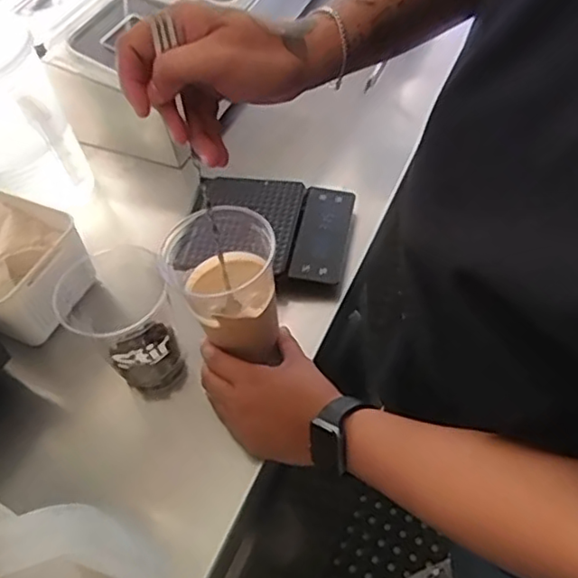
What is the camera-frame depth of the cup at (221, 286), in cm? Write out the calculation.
Edge pixels: (234, 205), (234, 357)
Real size across the view ≈ 13.6 cm
Size in the image = 357 − 205 = 152 px
Focal length ≈ 620 px
Depth = focal length × real size / size in the image = 620 × 13.6 / 152 = 55.5 cm
